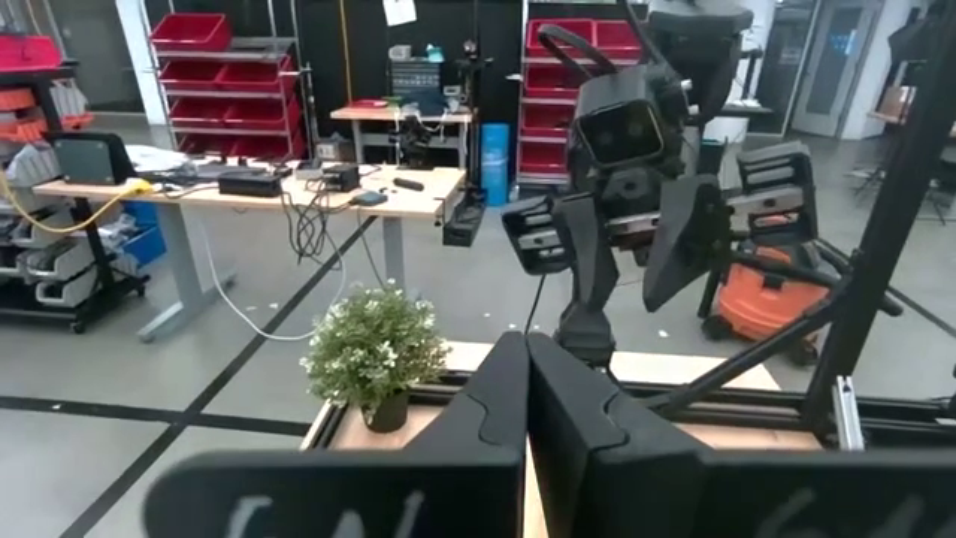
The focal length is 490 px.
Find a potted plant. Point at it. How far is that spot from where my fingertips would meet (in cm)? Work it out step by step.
Where the fingertips would meet: at (526, 357), depth ~ 11.0 cm
Potted plant: at (377, 345), depth ~ 62.7 cm
Ahead = object depth - fingertip depth = 62.7 - 11.0 = 51.7 cm
Right of the fingertips ~ -14.6 cm
Down from the fingertips ~ 7.5 cm
Straight-line distance = sqrt(ahead**2 + right**2 + down**2) = sqrt(51.7**2 + (-14.6)**2 + 7.5**2) = 54.2 cm
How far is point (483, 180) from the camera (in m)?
4.583
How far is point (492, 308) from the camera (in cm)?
284.2
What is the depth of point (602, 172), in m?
0.309
